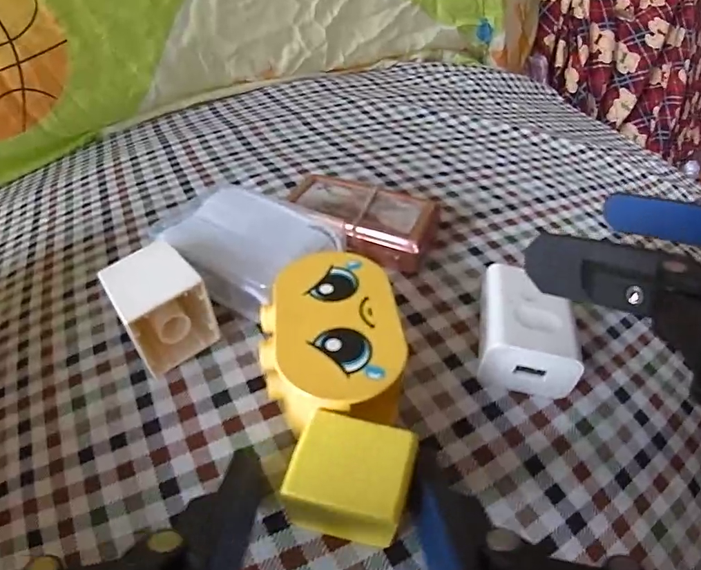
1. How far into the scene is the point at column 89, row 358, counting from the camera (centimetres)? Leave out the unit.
15.0
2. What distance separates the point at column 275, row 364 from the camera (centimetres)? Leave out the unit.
11.4
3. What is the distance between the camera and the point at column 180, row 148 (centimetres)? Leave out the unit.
29.9
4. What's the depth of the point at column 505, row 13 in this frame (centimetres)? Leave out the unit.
49.3
